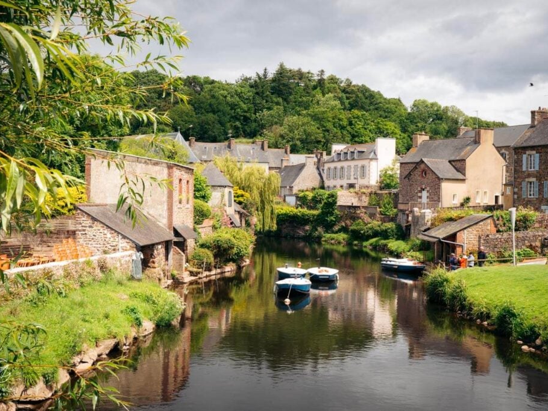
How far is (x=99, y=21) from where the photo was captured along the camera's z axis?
23.1 feet

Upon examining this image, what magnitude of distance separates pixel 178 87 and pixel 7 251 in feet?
45.3

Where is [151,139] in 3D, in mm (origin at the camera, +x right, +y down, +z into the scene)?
(-1649, -890, 7339)

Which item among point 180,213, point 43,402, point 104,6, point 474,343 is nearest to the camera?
point 104,6

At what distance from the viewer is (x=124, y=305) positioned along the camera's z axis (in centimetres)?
1742

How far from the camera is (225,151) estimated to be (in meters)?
76.4

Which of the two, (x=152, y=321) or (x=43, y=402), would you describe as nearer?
(x=43, y=402)

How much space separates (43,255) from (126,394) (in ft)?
34.3

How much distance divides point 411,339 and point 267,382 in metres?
6.55

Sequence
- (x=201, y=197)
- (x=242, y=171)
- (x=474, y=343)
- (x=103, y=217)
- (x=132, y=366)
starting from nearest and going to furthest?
1. (x=132, y=366)
2. (x=474, y=343)
3. (x=103, y=217)
4. (x=201, y=197)
5. (x=242, y=171)

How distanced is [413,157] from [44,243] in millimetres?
40855

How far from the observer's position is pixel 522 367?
15324mm

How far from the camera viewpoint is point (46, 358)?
39.1 ft

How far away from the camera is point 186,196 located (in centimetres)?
3068

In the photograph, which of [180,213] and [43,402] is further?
[180,213]

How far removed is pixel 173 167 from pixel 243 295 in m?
7.89

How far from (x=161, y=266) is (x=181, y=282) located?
2.31 meters

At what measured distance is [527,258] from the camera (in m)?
27.8

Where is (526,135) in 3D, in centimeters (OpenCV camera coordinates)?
(1926, -531, 4154)

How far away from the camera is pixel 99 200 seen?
84.1 feet

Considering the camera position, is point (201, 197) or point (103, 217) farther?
point (201, 197)

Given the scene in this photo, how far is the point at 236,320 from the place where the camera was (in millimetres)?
20546

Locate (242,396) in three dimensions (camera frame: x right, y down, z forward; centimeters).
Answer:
(-76, 458, 1303)
